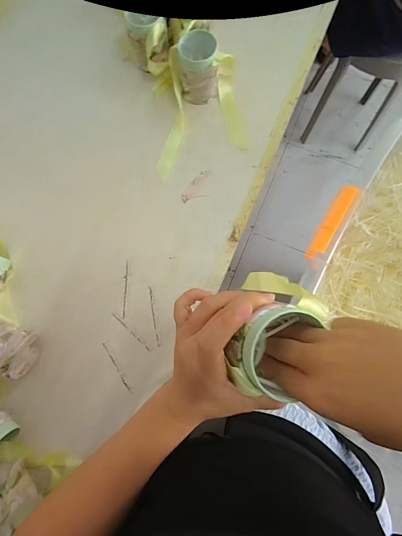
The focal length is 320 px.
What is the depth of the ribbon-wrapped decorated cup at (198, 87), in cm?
57.1
